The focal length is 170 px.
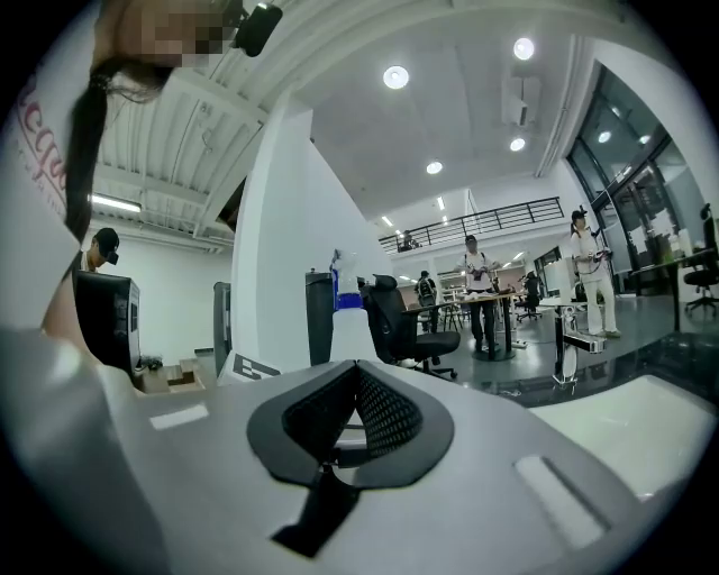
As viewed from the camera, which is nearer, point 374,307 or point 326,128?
point 374,307

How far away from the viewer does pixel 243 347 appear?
55.3 centimetres

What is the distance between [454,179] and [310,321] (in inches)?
258.65

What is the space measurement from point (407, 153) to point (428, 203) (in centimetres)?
228.8

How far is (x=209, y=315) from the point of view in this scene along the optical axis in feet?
9.49

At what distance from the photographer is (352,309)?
0.615 feet

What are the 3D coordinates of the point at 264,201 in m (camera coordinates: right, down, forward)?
(-0.390, -0.337, 0.596)

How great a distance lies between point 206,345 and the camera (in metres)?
2.72

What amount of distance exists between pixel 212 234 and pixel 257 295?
11.056ft

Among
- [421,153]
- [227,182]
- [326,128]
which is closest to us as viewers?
[227,182]

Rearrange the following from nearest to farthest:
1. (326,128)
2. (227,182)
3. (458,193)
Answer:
(227,182) < (326,128) < (458,193)

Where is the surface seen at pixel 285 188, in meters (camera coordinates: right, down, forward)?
(-0.351, -0.454, 0.699)

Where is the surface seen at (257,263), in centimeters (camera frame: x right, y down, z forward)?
(-36.9, -7.6, 55.3)

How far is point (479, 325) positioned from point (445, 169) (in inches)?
209.65

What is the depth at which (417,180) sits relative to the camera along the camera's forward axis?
5314 mm

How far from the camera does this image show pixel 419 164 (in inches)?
183.74

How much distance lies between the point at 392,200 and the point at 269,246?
685.9 cm

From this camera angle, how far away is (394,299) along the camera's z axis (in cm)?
161.4

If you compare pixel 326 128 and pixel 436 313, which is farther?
pixel 326 128

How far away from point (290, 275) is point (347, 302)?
0.56 meters

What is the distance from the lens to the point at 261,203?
1.952 ft

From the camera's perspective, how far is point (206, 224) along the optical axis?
212.4cm

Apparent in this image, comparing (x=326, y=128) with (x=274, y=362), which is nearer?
(x=274, y=362)
